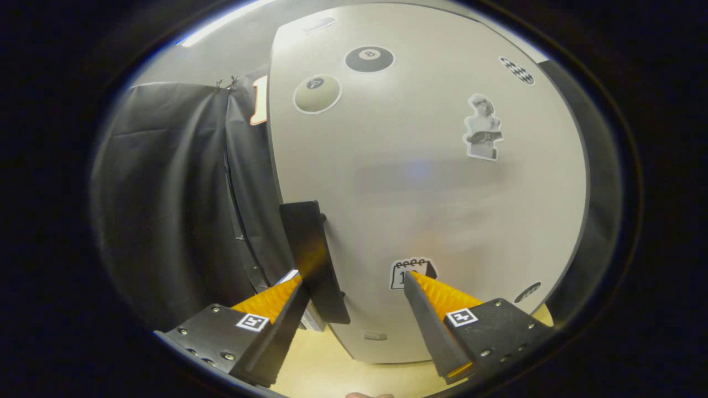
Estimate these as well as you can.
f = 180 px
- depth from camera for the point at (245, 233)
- 72.1 cm
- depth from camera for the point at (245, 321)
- 5.9 cm
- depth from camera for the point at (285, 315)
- 8.0 cm
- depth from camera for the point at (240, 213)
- 70.7 cm
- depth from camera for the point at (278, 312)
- 8.1 cm
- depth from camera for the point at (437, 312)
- 8.0 cm
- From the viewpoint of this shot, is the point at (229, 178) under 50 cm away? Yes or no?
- no
